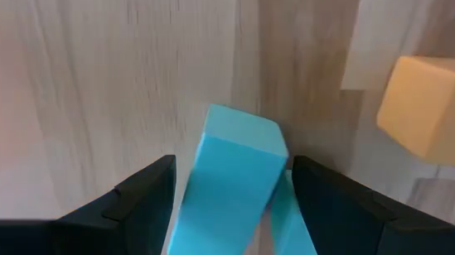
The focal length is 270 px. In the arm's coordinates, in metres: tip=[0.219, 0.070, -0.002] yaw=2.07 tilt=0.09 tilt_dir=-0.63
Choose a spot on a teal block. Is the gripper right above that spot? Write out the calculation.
Teal block: at (234, 188)
Spot straight below the gripper: (239, 169)
Gap right in the picture: about -0.003 m
Gap up in the picture: about 0.001 m
Picture right, in the arm's axes = (cos(yaw), sin(yaw)) = (cos(2.07), sin(2.07)) = (-0.479, 0.878)
Picture up, in the arm's axes = (-sin(yaw), cos(yaw)) = (-0.878, -0.479)
Move = gap right * picture right + gap up * picture up = -0.003 * (-0.479, 0.878) + 0.001 * (-0.878, -0.479) = (0.001, -0.003) m
New position = tip + move = (0.219, 0.070) + (0.001, -0.003) = (0.220, 0.067) m
Distance to move = sqrt(0.001^2 + (-0.003)^2) = 0.003 m
Lined up (within 0.02 m)? 0.003 < 0.02, so yes
